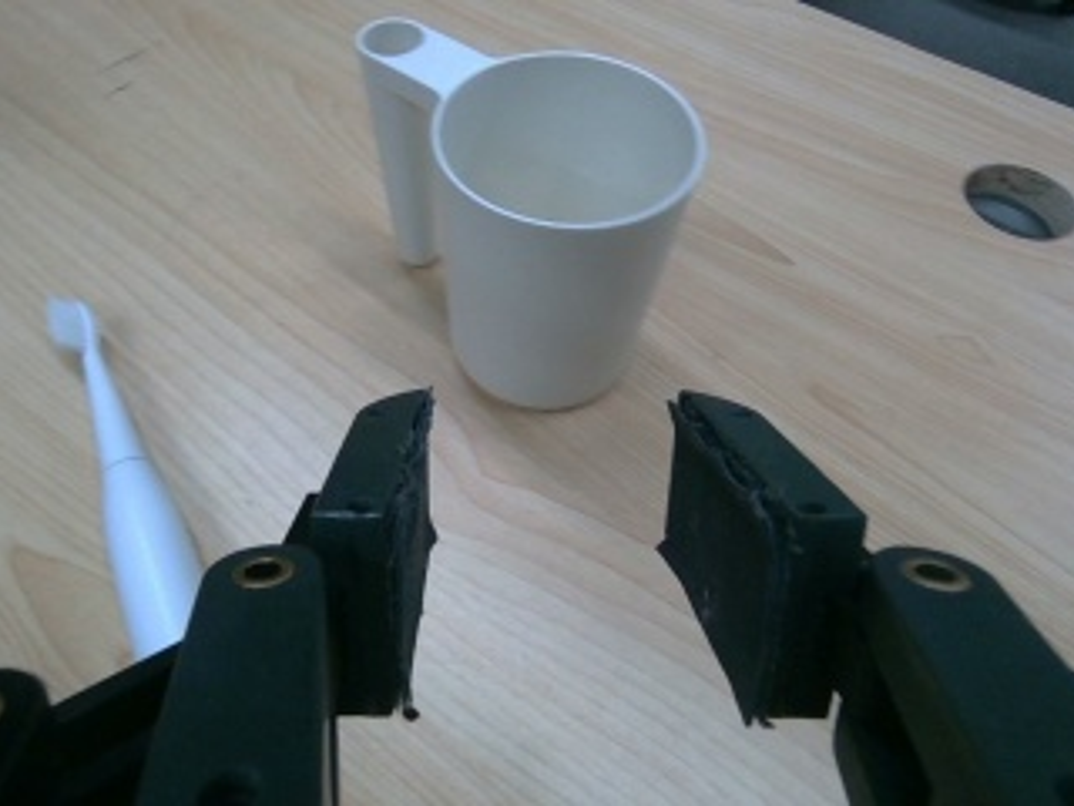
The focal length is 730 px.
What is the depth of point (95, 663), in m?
0.220
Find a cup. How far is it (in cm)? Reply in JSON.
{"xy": [568, 236], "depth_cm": 18.5}
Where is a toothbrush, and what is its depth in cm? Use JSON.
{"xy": [122, 471], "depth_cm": 23.2}
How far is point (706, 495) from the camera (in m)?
0.088
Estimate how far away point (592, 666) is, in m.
0.221
